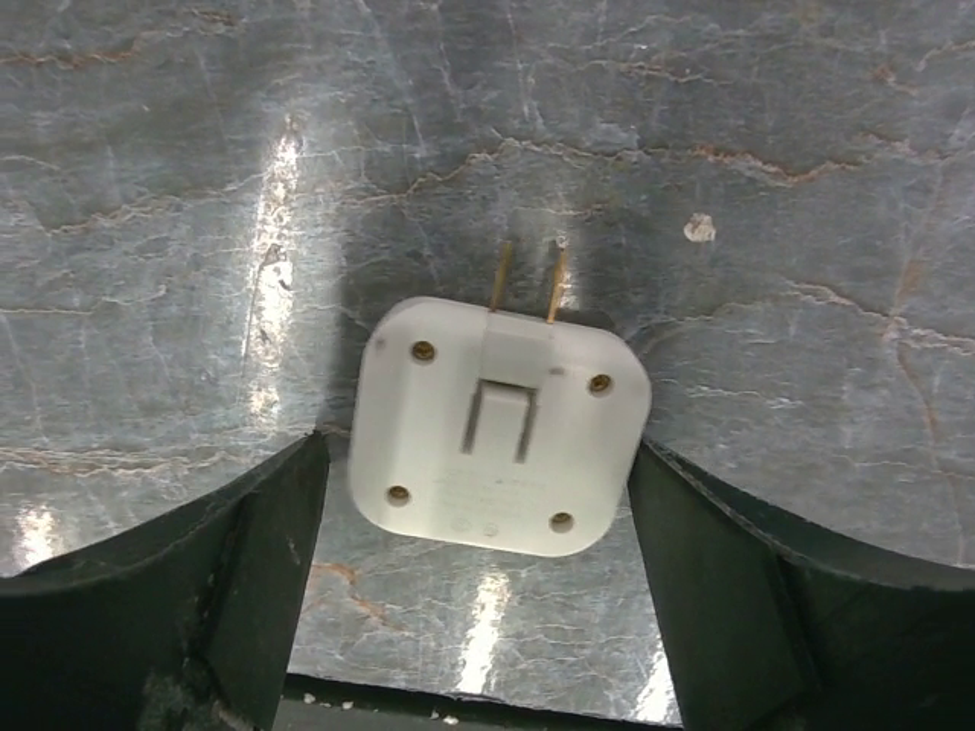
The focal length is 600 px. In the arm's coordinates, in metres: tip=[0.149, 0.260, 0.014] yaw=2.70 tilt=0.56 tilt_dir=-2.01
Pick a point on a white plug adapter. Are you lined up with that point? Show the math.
White plug adapter: at (497, 436)
Where the gripper would land: (476, 450)
Error right in the picture ≈ 0.005 m
Error up in the picture ≈ 0.009 m
Picture right, in the arm's axes = (cos(yaw), sin(yaw)) = (cos(2.70), sin(2.70)) = (-0.904, 0.427)
Picture up, in the arm's axes = (-sin(yaw), cos(yaw)) = (-0.427, -0.904)
Move = error right × picture right + error up × picture up = 0.005 × (-0.904, 0.427) + 0.009 × (-0.427, -0.904) = (-0.008, -0.006) m
New position = tip + move = (0.149, 0.260) + (-0.008, -0.006) = (0.141, 0.254) m
Length of the move = √((-0.008)² + (-0.006)²) = 0.010 m
Lined up (within 0.02 m)? 0.010 < 0.02, so yes
